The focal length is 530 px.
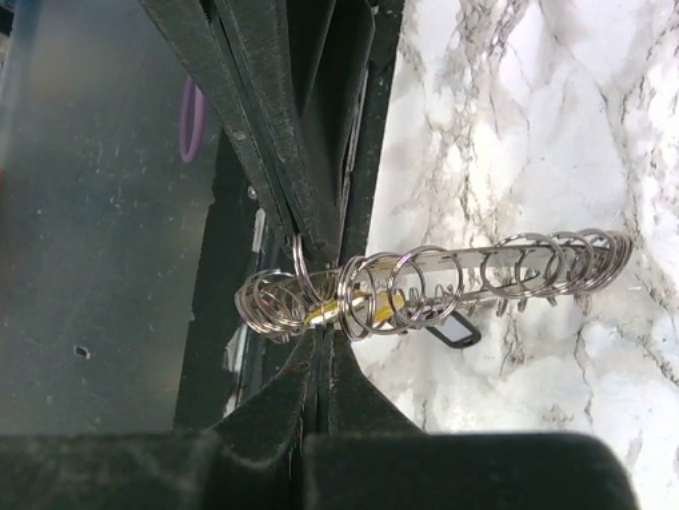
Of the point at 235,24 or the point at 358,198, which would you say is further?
the point at 358,198

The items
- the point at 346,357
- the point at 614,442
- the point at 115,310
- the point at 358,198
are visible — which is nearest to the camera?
the point at 346,357

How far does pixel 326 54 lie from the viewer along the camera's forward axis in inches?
5.93

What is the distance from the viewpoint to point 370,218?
380mm

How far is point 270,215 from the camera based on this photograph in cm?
13.6

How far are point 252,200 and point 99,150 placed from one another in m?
0.218

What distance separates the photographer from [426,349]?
1.127 feet

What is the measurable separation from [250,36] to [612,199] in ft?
0.855

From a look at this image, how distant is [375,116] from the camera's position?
0.394 metres

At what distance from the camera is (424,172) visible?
36.4 centimetres

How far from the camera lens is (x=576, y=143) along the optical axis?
318 mm

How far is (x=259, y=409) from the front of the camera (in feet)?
0.295

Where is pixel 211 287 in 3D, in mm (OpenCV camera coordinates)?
(-107, 28, 440)

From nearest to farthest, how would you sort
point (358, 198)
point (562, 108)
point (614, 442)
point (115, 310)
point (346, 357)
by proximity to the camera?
1. point (346, 357)
2. point (614, 442)
3. point (562, 108)
4. point (358, 198)
5. point (115, 310)

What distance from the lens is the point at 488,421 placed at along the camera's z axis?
31.7 cm

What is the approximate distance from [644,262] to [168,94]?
0.427 metres

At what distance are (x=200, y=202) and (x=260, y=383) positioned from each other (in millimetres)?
168

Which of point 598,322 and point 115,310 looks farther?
point 115,310

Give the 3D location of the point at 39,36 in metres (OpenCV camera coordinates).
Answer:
(-0.358, -0.260, 0.632)

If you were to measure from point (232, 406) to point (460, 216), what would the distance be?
227mm

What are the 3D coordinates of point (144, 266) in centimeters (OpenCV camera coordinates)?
(-17.9, 1.1, 48.4)

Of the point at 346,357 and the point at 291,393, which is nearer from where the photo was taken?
the point at 291,393

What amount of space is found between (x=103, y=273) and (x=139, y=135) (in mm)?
138
